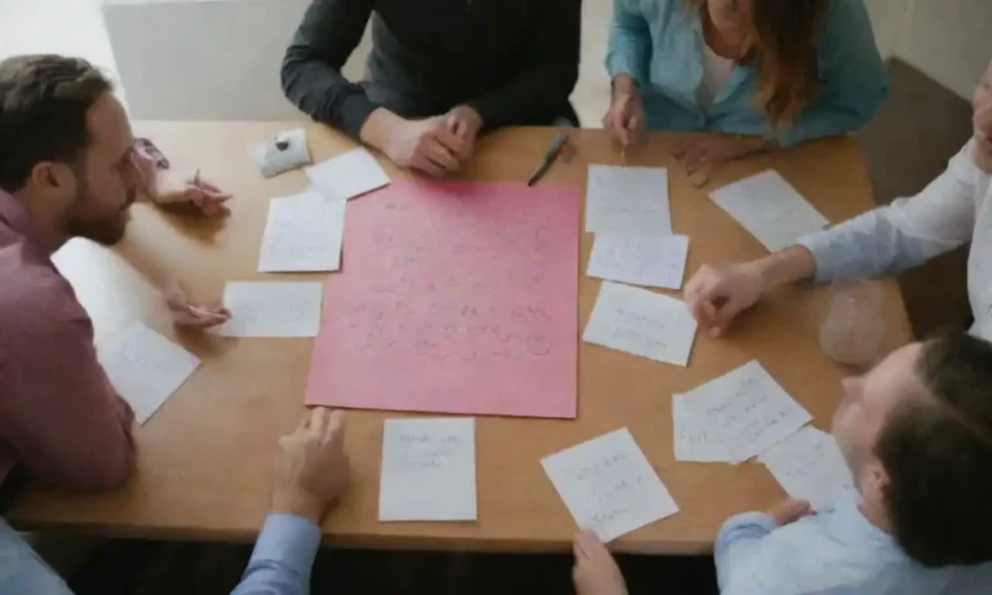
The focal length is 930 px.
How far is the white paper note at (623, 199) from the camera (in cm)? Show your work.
Edge pixels: (586, 199), (668, 199)
True size ≈ 13.0 cm
Size in the image = 668 - 586 = 82 px
Distance from the camera = focal length × true size / size in the image = 930 × 13.0 / 82 = 147.4 cm
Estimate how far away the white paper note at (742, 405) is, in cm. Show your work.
Edge pixels: (676, 459), (800, 404)
True size ≈ 17.5 cm
Size in the image = √((800 - 676)² + (459 - 404)²) = 136 px
Distance from the camera = focal length × true size / size in the image = 930 × 17.5 / 136 = 119.7 cm
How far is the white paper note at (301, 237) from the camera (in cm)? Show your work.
Edge pixels: (263, 233), (343, 233)
True size ≈ 12.2 cm
Size in the image = 343 - 263 = 80 px
Distance from the camera = focal length × true size / size in the image = 930 × 12.2 / 80 = 141.8 cm
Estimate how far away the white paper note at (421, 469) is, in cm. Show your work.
Edge pixels: (427, 418), (427, 521)
True size ≈ 12.7 cm
Size in the image = 521 - 418 = 103 px
Distance from the camera = focal length × true size / size in the image = 930 × 12.7 / 103 = 114.7 cm
